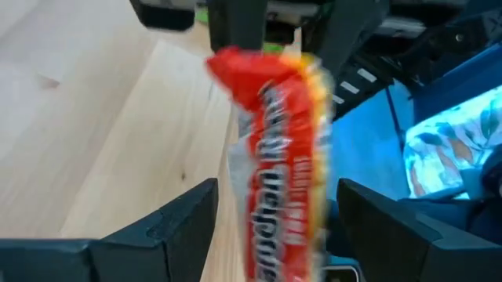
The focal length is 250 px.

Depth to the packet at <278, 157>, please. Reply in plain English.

It's roughly 9.7 cm from the lens.

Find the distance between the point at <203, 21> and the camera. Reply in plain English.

Somewhere near 31.1 cm.

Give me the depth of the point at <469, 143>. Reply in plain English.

Somewhere near 182.7 cm.

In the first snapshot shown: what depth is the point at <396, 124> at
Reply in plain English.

Maybe 233.4 cm.

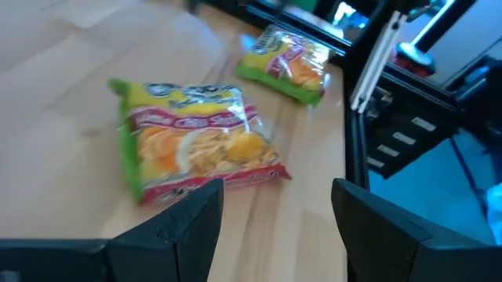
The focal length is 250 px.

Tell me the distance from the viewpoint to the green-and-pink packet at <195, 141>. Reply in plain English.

The green-and-pink packet at <195, 141> sits about 19.8 cm away.

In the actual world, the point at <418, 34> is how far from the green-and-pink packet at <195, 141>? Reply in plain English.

About 270.2 cm, straight-line.

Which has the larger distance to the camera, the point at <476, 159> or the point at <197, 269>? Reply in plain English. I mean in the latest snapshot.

the point at <476, 159>

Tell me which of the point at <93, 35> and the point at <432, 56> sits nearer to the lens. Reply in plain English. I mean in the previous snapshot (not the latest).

The point at <93, 35> is closer.

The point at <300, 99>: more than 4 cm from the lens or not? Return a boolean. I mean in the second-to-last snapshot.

true

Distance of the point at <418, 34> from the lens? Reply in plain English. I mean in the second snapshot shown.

Approximately 222.1 cm.

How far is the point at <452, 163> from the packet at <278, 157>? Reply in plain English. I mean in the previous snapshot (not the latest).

231.2 cm

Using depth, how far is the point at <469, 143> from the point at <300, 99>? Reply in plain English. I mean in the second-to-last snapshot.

About 233.3 cm, straight-line.

